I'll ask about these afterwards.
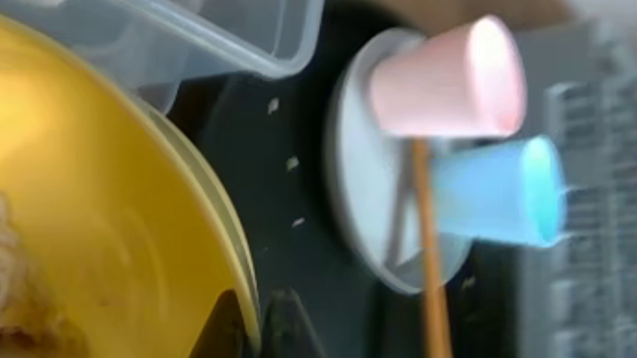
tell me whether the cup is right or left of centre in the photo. right
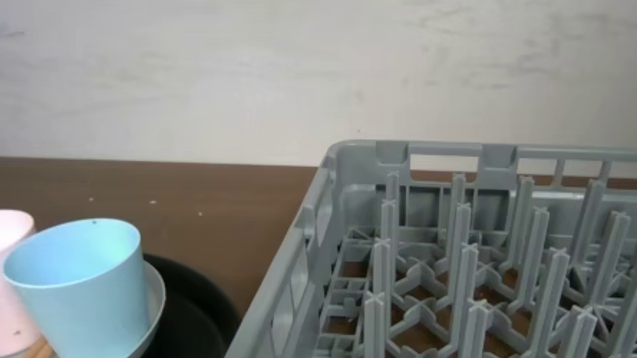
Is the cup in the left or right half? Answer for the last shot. left
